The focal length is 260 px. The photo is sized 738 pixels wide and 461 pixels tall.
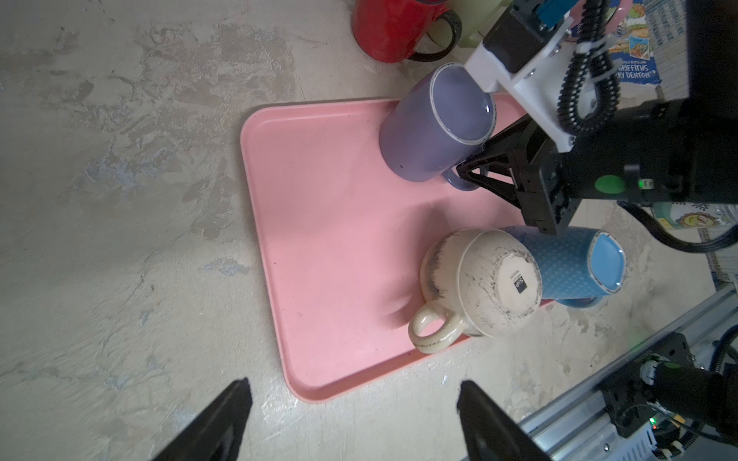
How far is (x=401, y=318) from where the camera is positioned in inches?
11.09

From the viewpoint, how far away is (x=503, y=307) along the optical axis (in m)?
0.21

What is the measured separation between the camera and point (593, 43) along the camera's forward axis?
13.9cm

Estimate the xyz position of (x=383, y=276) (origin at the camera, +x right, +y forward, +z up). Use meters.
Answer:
(0.031, 0.281, -0.055)

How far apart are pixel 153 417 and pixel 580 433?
1.611 ft

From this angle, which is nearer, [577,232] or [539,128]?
[539,128]

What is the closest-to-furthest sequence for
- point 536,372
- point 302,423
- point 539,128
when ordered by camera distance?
point 539,128 < point 302,423 < point 536,372

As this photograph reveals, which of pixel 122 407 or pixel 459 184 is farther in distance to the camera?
pixel 459 184

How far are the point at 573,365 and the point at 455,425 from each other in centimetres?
19.8

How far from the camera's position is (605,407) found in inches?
14.09

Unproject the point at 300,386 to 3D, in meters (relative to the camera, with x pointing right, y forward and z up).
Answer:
(-0.050, 0.242, -0.144)

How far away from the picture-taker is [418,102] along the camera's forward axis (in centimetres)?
23.1

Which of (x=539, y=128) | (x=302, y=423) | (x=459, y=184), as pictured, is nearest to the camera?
(x=539, y=128)

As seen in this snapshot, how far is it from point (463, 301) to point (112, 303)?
0.29m

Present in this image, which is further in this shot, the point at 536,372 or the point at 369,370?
the point at 536,372

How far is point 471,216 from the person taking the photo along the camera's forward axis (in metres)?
0.33

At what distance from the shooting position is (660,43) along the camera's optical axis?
51.3cm

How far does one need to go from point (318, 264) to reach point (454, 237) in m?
0.14

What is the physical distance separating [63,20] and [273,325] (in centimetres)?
31.7

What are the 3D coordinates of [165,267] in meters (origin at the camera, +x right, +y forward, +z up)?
(-0.166, 0.227, -0.037)

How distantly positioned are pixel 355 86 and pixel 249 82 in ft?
0.38

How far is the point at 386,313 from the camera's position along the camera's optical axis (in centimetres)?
27.7

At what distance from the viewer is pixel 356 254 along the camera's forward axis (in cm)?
27.5
